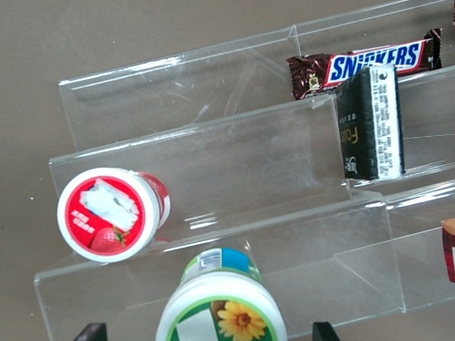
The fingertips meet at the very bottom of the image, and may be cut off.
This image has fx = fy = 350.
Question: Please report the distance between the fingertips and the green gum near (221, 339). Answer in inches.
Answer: 0.6in

